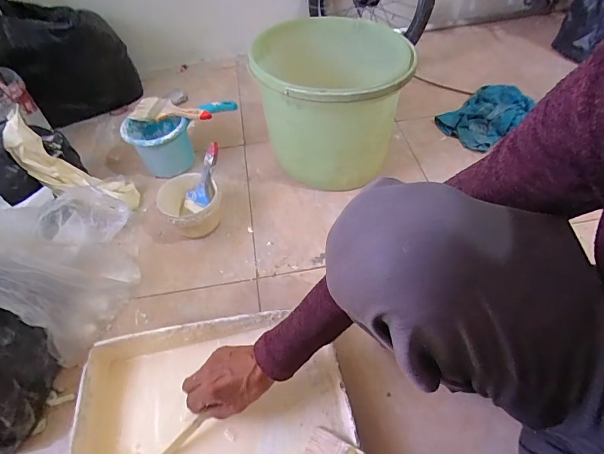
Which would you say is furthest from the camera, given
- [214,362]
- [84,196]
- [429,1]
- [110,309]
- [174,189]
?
[429,1]

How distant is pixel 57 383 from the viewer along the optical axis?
1.929 feet

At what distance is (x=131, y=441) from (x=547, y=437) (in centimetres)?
51.5

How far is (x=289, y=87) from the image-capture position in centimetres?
60.7

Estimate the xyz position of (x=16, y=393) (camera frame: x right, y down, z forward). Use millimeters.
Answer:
(-398, 232, 510)

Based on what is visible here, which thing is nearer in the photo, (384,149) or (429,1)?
(384,149)

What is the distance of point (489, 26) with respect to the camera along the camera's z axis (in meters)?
1.214

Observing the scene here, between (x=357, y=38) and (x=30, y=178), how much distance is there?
74.6 cm

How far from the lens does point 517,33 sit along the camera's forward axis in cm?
117.7

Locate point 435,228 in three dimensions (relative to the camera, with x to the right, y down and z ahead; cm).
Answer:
(7.6, 0.1, 20.6)

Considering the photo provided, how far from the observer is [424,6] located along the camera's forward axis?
3.178ft

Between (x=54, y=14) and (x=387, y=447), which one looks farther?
(x=54, y=14)

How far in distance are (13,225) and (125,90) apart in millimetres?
746

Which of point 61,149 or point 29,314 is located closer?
point 29,314

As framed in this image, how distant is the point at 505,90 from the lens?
0.964 metres

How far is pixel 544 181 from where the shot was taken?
0.274 metres

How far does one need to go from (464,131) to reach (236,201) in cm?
57.2

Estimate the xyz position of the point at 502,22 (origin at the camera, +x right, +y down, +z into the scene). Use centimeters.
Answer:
(66.2, -67.5, 120.5)

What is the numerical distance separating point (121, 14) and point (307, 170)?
0.812 metres

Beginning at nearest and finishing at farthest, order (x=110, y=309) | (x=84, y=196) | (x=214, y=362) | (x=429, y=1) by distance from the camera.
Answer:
1. (x=214, y=362)
2. (x=84, y=196)
3. (x=110, y=309)
4. (x=429, y=1)

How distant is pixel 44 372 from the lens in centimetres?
57.5

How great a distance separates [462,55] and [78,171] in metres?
1.153

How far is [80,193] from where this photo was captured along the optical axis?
553mm
